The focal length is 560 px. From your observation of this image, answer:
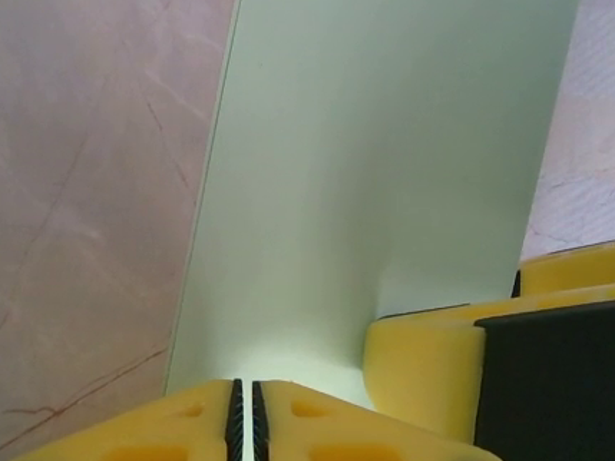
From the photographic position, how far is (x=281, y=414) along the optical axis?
7.7 centimetres

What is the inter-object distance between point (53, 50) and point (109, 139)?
0.013 metres

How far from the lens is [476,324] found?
0.093m

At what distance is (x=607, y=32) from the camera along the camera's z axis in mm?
211

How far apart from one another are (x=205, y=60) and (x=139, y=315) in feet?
0.128

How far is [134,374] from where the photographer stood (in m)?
0.085

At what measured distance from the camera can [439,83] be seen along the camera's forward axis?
5.15 inches

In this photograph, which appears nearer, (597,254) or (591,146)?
(597,254)

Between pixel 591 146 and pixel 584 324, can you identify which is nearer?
pixel 584 324

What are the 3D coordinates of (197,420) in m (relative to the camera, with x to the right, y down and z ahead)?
(-0.015, 0.025, 0.075)

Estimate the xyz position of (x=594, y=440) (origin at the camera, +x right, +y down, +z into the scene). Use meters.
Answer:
(0.039, 0.029, 0.084)

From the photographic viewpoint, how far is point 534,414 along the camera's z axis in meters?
0.088

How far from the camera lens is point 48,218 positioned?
0.221ft

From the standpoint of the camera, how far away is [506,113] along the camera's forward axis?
16.1cm

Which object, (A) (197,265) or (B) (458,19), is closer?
(A) (197,265)

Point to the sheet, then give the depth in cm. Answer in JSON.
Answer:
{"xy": [394, 122], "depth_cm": 12.1}

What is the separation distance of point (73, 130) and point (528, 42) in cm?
13.4

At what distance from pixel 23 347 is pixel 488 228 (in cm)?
13.5
